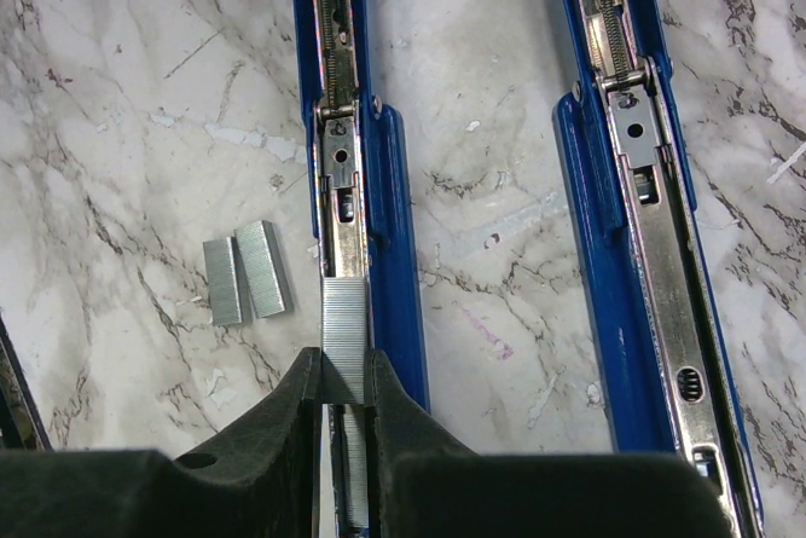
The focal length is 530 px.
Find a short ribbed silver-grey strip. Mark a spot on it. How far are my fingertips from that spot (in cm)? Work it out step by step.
Where the fingertips would meet: at (349, 360), depth ≈ 14.9 cm
Short ribbed silver-grey strip: at (256, 236), depth ≈ 19.5 cm
Ahead = object depth - fingertip depth = 19.5 - 14.9 = 4.6 cm
Right of the fingertips ≈ -3.6 cm
Down from the fingertips ≈ -4.0 cm
Distance = √(ahead² + right² + down²) = √(4.6² + (-3.6)² + (-4.0)²) = 7.1 cm
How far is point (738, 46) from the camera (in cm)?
16.0
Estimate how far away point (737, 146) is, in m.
0.160
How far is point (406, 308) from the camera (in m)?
0.178
